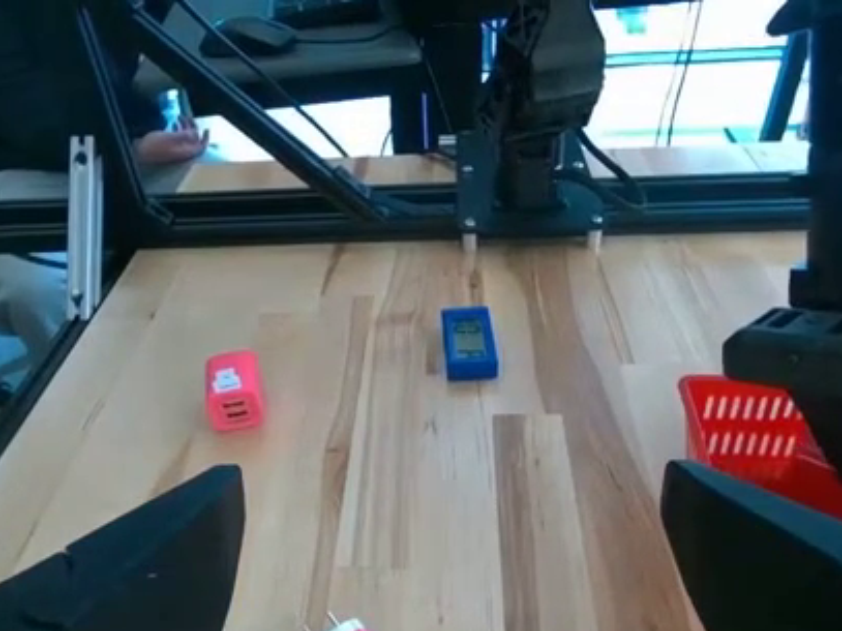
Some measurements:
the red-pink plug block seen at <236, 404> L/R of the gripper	left
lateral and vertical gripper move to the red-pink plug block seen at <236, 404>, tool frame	left by 12 cm; down by 11 cm
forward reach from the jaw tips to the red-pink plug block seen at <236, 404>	30 cm
